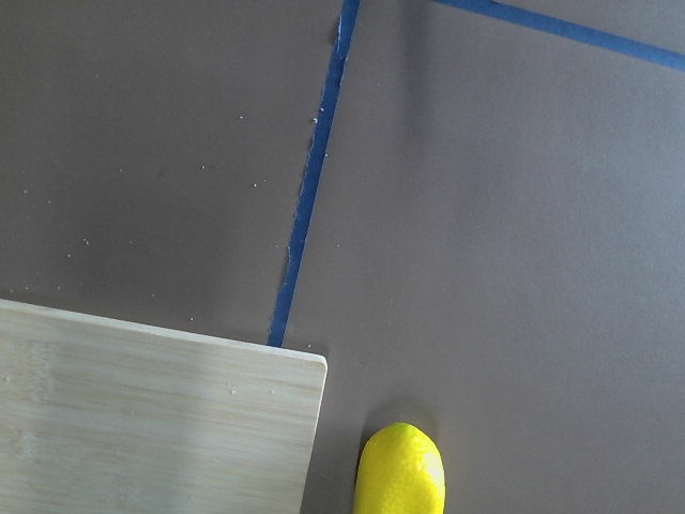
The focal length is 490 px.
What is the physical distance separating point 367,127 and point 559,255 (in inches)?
6.10

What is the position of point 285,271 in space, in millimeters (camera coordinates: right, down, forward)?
(-38, 10, 323)

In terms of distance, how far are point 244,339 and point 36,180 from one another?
0.163 meters

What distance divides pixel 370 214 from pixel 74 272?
7.58 inches

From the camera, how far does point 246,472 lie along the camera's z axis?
318 mm

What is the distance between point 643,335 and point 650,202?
0.301 ft

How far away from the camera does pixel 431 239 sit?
328 mm

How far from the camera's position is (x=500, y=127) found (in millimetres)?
325

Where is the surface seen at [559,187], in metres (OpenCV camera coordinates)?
(0.144, -0.045, 0.331)

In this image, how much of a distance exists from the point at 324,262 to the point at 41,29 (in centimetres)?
22.6

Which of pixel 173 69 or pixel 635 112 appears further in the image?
pixel 635 112

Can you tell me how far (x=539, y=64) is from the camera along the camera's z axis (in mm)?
324

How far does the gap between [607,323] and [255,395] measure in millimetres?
243

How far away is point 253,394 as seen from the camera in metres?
0.315

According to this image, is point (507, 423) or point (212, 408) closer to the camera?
point (212, 408)

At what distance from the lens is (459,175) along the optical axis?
0.326m

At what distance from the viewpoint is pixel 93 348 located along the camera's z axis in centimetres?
30.4

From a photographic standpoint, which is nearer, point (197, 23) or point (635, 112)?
point (197, 23)

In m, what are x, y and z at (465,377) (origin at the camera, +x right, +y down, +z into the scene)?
(0.082, 0.083, 0.336)

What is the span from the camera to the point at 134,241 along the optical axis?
31.5cm

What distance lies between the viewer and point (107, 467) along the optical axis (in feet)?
1.018
